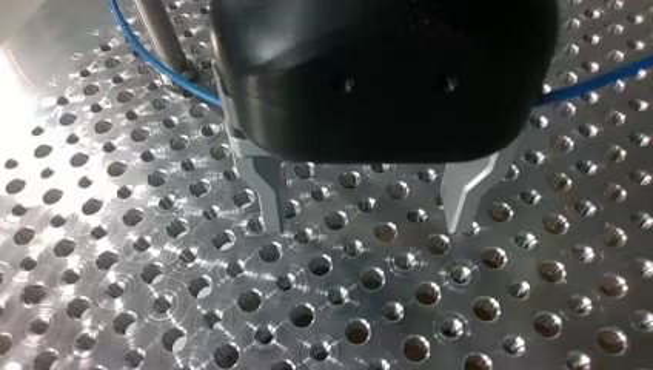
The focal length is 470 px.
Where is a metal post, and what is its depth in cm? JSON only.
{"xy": [157, 22], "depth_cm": 20.5}
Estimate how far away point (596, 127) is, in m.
0.20
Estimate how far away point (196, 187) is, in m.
0.20
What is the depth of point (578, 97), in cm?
21.0
